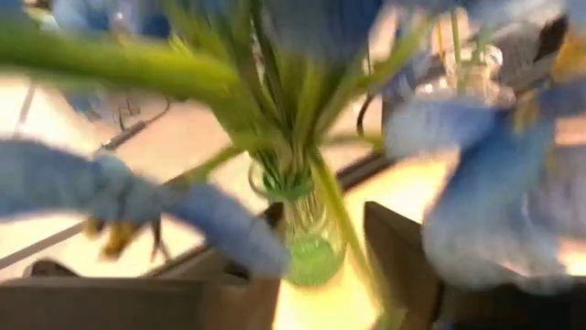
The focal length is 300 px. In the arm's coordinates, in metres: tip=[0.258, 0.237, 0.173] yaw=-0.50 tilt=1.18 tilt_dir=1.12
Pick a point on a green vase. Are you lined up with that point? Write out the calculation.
Green vase: pixel (308, 249)
Going straight down, the gripper lands: below the picture
Error right in the picture ≈ -0.015 m
Error up in the picture ≈ 0.057 m
Picture right, in the arm's axes = (cos(yaw), sin(yaw)) = (cos(-0.50), sin(-0.50)) = (0.878, -0.479)
Picture up, in the arm's axes = (-sin(yaw), cos(yaw)) = (0.479, 0.878)
Move = error right * picture right + error up * picture up = -0.015 * (0.878, -0.479) + 0.057 * (0.479, 0.878) = (0.014, 0.057) m
Goal = tip + move = (0.258, 0.237) + (0.014, 0.057) = (0.272, 0.294) m
Length of the move = sqrt(0.014^2 + 0.057^2) = 0.059 m
Lined up (within 0.02 m)? 0.059 >= 0.02, so no
